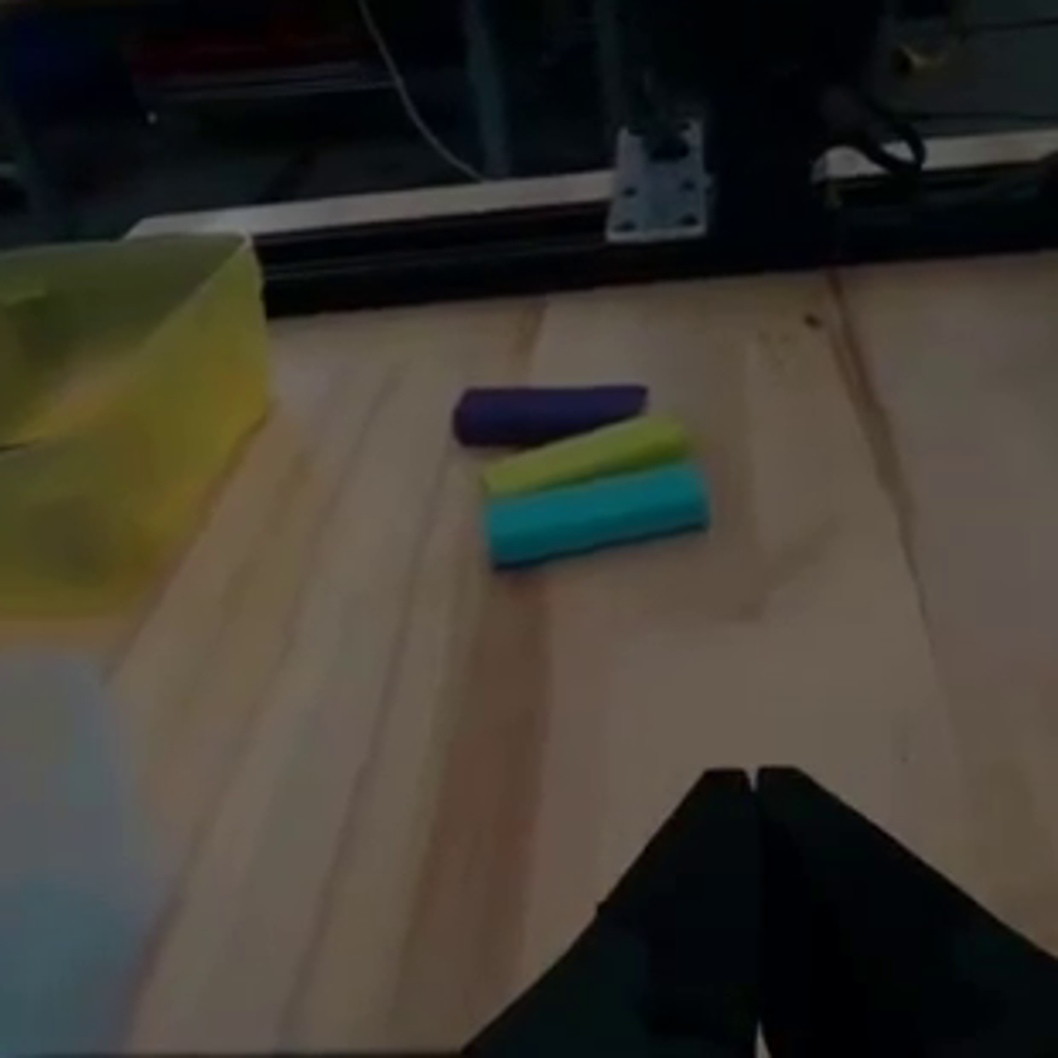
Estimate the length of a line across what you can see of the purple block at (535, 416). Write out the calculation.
Actual size ≈ 7.2 cm
Opposite edges: (455, 419), (635, 414)
Size in the image = sqrt((635 - 455)^2 + (419 - 414)^2) = 180 px
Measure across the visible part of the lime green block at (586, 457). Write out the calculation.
Actual size ≈ 7.4 cm
Opposite edges: (484, 483), (683, 433)
Size in the image = sqrt((683 - 484)^2 + (483 - 433)^2) = 205 px
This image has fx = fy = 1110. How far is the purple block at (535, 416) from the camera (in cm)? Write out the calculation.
Distance from the camera = focal length * actual size / size in the image = 1110 * 7.2 / 180 = 44.4 cm
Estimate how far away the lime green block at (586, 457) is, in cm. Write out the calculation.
Distance from the camera = focal length * actual size / size in the image = 1110 * 7.4 / 205 = 40.1 cm
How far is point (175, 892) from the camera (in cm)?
28.3
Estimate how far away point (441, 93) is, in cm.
273.1
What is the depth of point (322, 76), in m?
3.18
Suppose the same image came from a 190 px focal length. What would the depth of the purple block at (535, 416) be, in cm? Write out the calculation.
Distance from the camera = focal length * actual size / size in the image = 190 * 7.2 / 180 = 7.6 cm
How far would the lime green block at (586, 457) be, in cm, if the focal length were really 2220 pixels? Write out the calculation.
Distance from the camera = focal length * actual size / size in the image = 2220 * 7.4 / 205 = 80.1 cm
